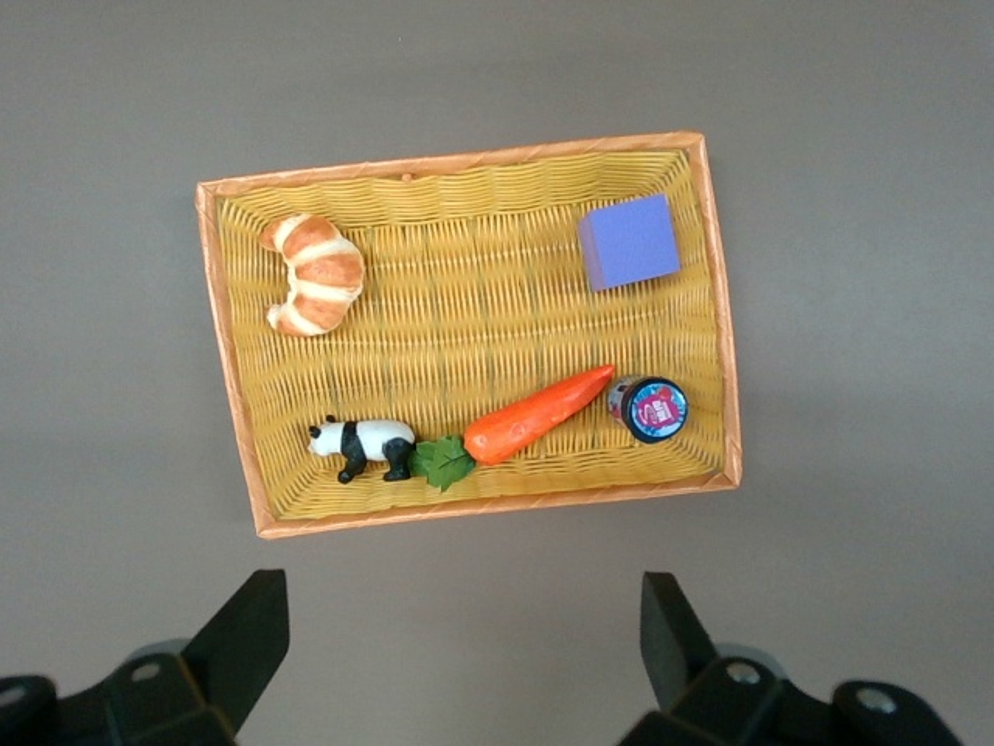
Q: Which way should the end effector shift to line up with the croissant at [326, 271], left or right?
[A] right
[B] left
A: [B]
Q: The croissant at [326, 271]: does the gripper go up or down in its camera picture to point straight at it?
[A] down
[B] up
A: [B]
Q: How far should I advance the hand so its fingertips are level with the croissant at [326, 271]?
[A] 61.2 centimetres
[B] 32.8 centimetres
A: [B]
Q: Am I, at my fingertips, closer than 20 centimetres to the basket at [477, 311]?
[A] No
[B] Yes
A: [A]
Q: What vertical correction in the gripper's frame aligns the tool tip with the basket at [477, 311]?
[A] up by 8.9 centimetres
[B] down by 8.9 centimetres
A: [A]
